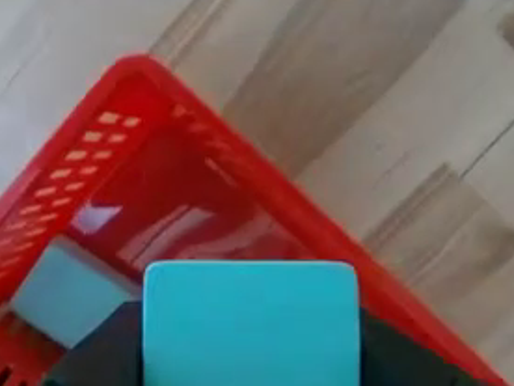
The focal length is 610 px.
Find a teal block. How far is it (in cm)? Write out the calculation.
Pixel: (252, 327)
Opposite edges: (144, 369), (358, 369)
Apparent span = 358 - 144 = 214 px
Physical span ~ 3.0 cm
Depth = focal length * physical span / apparent span = 610 * 3.0 / 214 = 8.6 cm
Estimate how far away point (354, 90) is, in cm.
20.4
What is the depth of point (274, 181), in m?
0.156
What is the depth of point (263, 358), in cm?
8.3
